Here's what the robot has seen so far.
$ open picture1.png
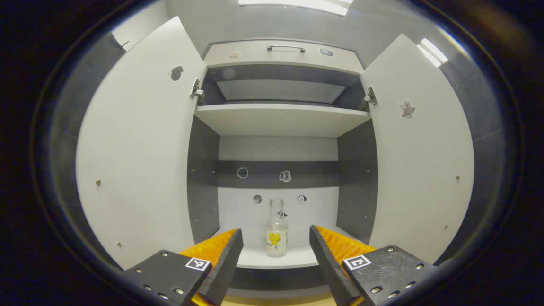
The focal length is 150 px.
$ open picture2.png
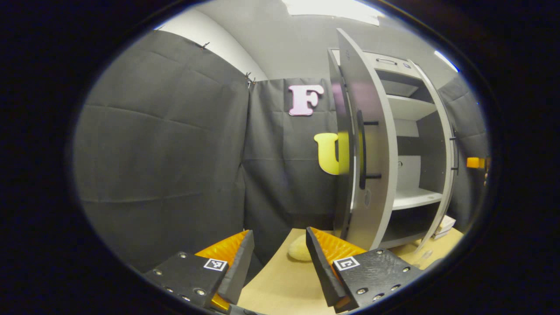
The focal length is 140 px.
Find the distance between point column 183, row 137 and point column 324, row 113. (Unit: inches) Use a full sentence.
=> The segment joining point column 183, row 137 and point column 324, row 113 has a length of 36.9in.
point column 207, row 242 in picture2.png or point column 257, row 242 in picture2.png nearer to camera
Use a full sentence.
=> Of point column 207, row 242 in picture2.png and point column 257, row 242 in picture2.png, the shallower in depth is point column 207, row 242 in picture2.png.
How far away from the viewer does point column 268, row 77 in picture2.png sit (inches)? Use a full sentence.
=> The depth of point column 268, row 77 in picture2.png is 98.4in.
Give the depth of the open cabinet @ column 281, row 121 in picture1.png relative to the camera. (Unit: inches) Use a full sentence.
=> The open cabinet @ column 281, row 121 in picture1.png appears at a camera distance of 18.1in.
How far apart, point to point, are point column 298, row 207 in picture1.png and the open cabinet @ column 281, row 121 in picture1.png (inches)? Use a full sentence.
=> The distance from point column 298, row 207 in picture1.png to the open cabinet @ column 281, row 121 in picture1.png is 15.7in.
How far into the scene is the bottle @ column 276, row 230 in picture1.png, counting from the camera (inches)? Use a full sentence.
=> The bottle @ column 276, row 230 in picture1.png appears at a camera distance of 13.7in.
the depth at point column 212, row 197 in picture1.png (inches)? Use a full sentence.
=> The distance from the camera to point column 212, row 197 in picture1.png is 20.5in.
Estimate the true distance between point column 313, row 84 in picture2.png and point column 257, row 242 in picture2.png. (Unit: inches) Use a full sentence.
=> As the crow flies, point column 313, row 84 in picture2.png to point column 257, row 242 in picture2.png is 62.5in.
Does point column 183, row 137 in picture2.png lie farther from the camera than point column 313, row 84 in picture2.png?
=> Nope.
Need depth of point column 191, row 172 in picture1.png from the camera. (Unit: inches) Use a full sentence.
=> The z-distance from the camera to point column 191, row 172 in picture1.png is 14.4in.
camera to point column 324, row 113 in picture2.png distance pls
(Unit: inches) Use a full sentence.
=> Looking through the camera, point column 324, row 113 in picture2.png is about 38.0in away.
